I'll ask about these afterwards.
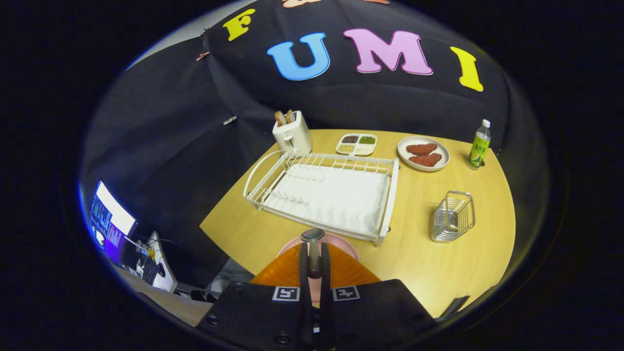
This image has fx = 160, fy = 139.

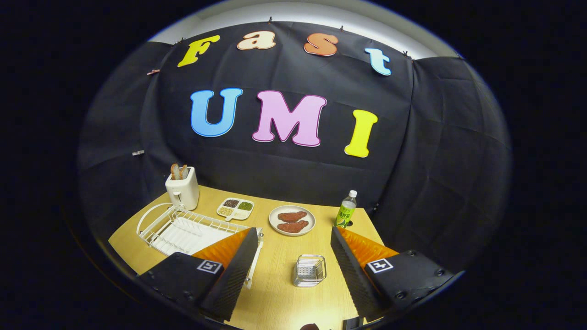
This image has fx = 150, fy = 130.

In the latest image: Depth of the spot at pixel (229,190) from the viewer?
Roughly 85 centimeters.

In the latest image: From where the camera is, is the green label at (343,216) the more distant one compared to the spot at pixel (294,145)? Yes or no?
No.

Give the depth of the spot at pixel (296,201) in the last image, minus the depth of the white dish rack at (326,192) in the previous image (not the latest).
42 centimeters.

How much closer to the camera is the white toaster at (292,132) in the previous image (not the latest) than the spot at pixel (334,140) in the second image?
21 centimeters.

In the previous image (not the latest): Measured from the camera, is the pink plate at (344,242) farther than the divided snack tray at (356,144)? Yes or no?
No.

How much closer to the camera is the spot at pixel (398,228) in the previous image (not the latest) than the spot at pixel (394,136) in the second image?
45 centimeters.

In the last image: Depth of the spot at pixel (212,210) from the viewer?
Roughly 61 centimeters.

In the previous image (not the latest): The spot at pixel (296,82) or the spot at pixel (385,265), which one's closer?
The spot at pixel (385,265).

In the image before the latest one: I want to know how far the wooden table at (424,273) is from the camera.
Roughly 23 centimeters.

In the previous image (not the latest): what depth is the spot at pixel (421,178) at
Roughly 44 centimeters.

